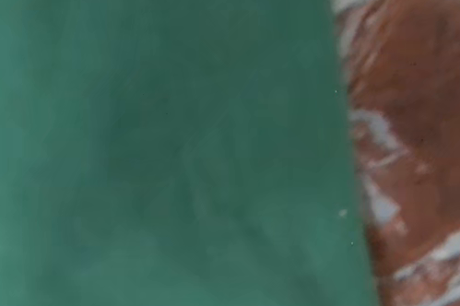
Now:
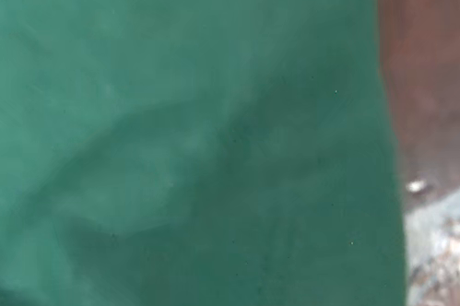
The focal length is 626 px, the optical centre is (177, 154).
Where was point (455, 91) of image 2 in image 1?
out of view
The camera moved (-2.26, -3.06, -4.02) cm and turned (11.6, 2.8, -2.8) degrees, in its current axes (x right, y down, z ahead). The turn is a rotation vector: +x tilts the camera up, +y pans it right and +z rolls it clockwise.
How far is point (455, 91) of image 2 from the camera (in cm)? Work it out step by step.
Same point in image 1: out of view, so can't triangulate
Depth ~ 11.0 cm
